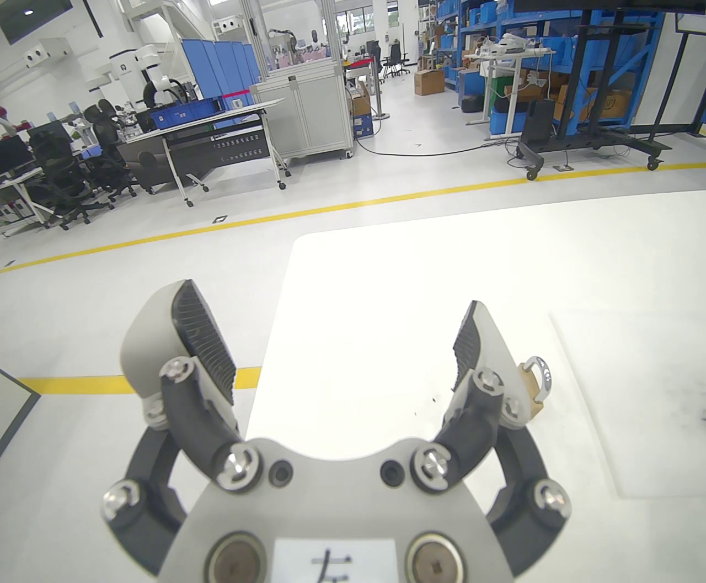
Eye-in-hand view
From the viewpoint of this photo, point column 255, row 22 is 2.48 metres away.
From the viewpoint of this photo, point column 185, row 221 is 2.61 metres away.
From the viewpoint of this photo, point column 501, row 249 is 0.41 metres away.
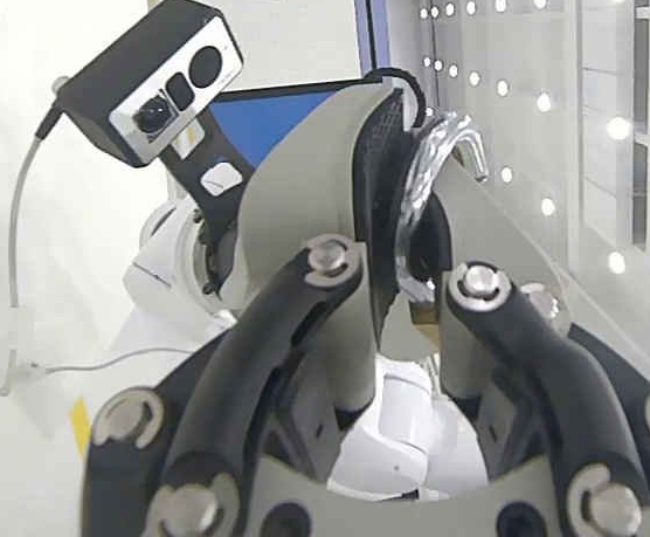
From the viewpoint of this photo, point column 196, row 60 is 0.22 metres away.
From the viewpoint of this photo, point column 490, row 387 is 0.09 metres away.
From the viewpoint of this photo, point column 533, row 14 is 5.53 metres away.
